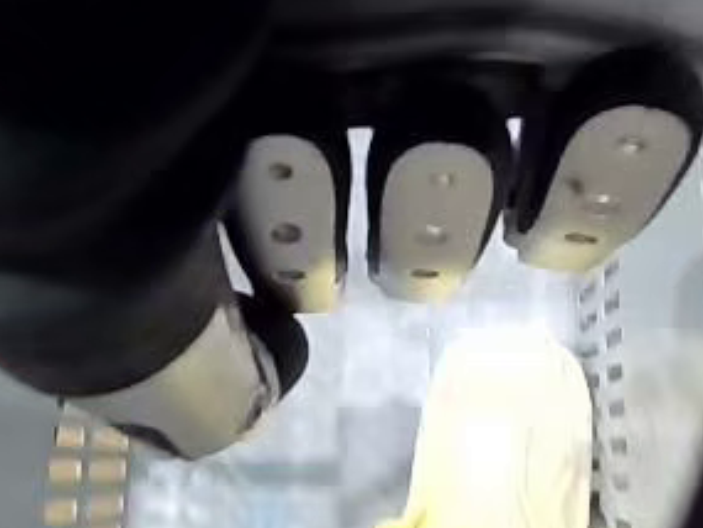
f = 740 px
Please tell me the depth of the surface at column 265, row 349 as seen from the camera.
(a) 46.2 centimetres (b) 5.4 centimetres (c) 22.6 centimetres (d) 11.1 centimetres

(d)

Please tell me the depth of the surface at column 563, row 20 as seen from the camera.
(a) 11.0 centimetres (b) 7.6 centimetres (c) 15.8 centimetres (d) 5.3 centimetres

(b)

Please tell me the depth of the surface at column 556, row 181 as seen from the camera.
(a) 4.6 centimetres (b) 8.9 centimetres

(b)

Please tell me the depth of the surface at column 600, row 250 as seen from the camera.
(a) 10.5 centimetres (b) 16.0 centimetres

(a)

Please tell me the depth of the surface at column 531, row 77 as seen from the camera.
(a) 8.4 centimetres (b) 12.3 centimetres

(a)

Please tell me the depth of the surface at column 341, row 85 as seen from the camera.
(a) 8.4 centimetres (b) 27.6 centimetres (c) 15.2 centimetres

(a)

